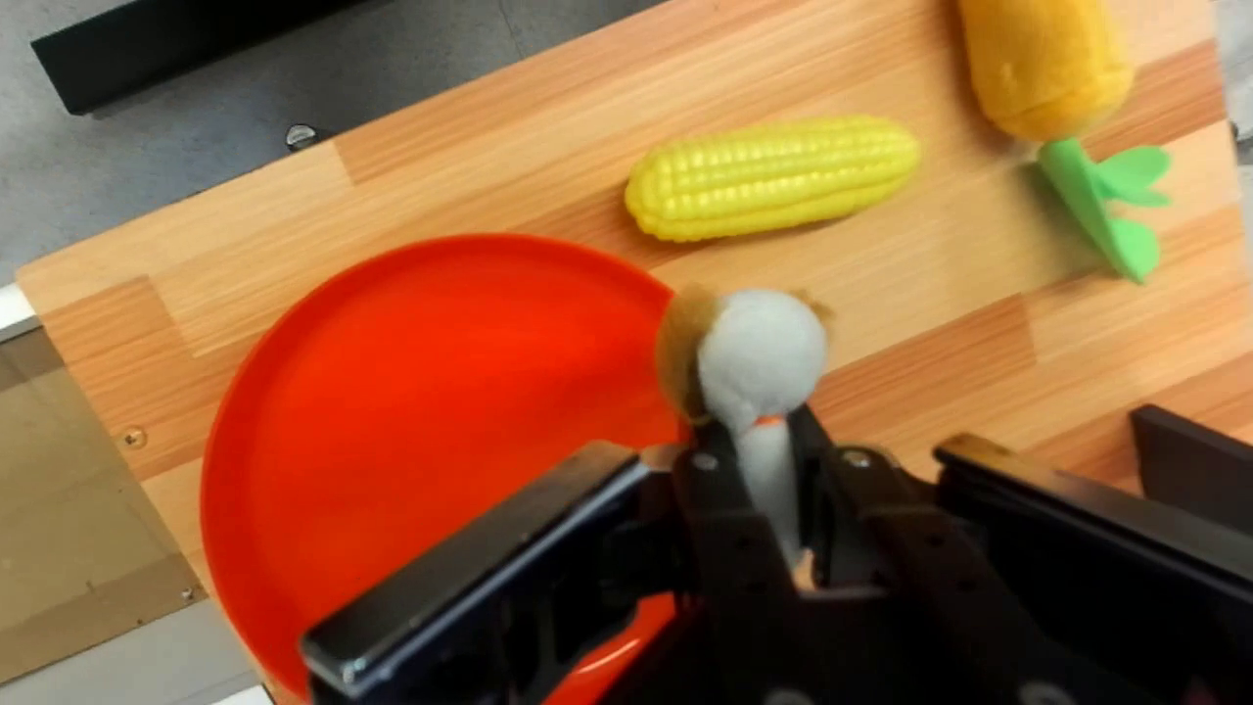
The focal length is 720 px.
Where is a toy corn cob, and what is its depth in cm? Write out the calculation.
Pixel: (774, 180)
Opposite edges: (624, 203), (919, 149)
Size in pixels = √((919 - 624)² + (203 - 149)²) = 300 px
True size ≈ 9.6 cm
Distance = focal length × true size / size in pixels = 720 × 9.6 / 300 = 23.0 cm
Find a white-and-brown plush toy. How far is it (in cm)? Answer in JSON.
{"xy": [763, 353], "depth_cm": 14.8}
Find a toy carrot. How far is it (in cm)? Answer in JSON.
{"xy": [1047, 69], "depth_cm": 22.1}
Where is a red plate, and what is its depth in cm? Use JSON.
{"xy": [431, 412], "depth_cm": 24.7}
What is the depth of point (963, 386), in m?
0.263
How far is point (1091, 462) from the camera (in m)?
0.273
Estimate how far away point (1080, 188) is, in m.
0.238
